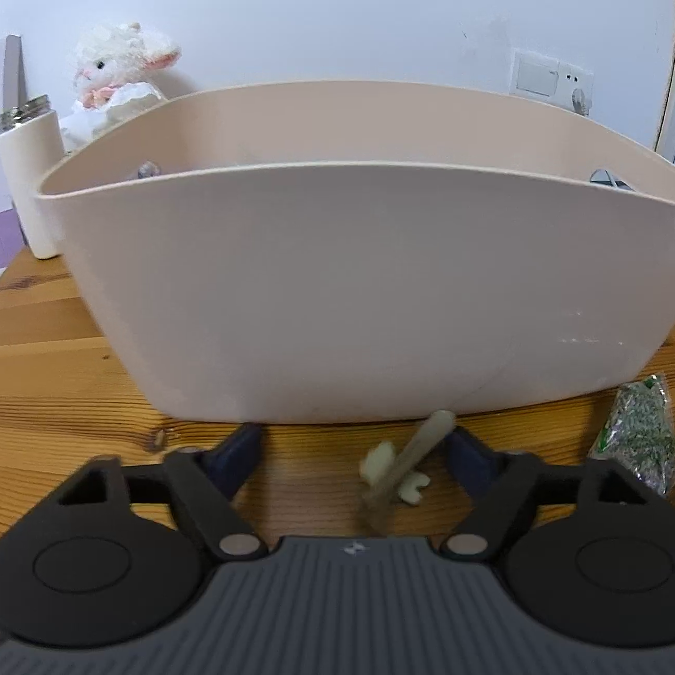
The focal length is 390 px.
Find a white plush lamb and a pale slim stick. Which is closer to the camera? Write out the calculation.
White plush lamb: pixel (115, 59), depth ≈ 31.0 cm
Pale slim stick: pixel (438, 425), depth ≈ 14.8 cm
Depths: 14.8 < 31.0
Closer to the camera: pale slim stick
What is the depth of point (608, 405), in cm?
17.8
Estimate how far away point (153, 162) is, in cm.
18.9
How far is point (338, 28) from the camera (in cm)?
41.9
